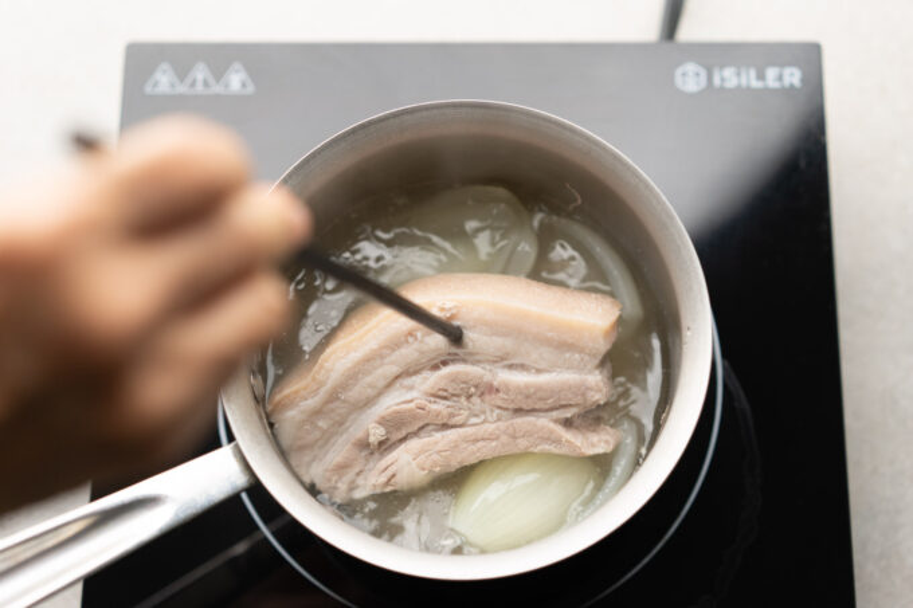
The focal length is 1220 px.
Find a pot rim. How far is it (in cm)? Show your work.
Position in the image: (604, 514)
Opposite edges: (322, 538), (689, 240)
Span in pixels = sqrt((689 - 322)**2 + (538 - 240)**2) = 473 px
True span ~ 16.9 cm
Depth = focal length * true span / span in pixels = 1220 * 16.9 / 473 = 43.6 cm
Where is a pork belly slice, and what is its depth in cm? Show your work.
Position in the image: (447, 384)
Opposite edges: (275, 435), (614, 338)
Span in pixels = sqrt((614 - 275)**2 + (435 - 338)**2) = 353 px
True span ~ 14.3 cm
Depth = focal length * true span / span in pixels = 1220 * 14.3 / 353 = 49.4 cm
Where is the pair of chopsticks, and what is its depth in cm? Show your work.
Position in the image: (340, 271)
Opposite edges: (74, 134), (461, 336)
Span in pixels = sqrt((461 - 74)**2 + (336 - 134)**2) = 437 px
True span ~ 14.6 cm
Depth = focal length * true span / span in pixels = 1220 * 14.6 / 437 = 40.8 cm
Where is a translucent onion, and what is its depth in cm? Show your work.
Position in the image: (521, 498)
Opposite edges: (450, 524), (598, 471)
Span in pixels = sqrt((598 - 450)**2 + (524 - 471)**2) = 157 px
True span ~ 6.4 cm
Depth = focal length * true span / span in pixels = 1220 * 6.4 / 157 = 49.7 cm
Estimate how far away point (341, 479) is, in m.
0.499
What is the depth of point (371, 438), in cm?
49.8
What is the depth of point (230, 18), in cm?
63.7
